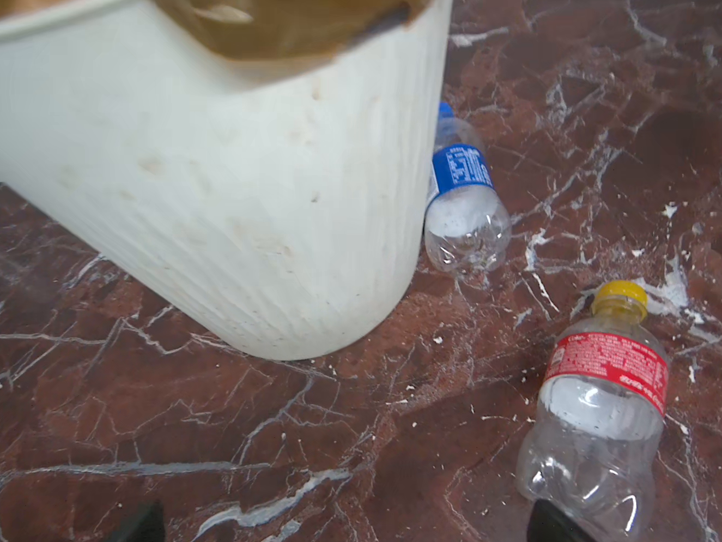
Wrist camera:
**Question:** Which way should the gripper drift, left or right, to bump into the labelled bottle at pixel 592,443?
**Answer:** Right

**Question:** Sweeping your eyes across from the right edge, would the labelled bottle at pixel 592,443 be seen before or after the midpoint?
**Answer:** Before

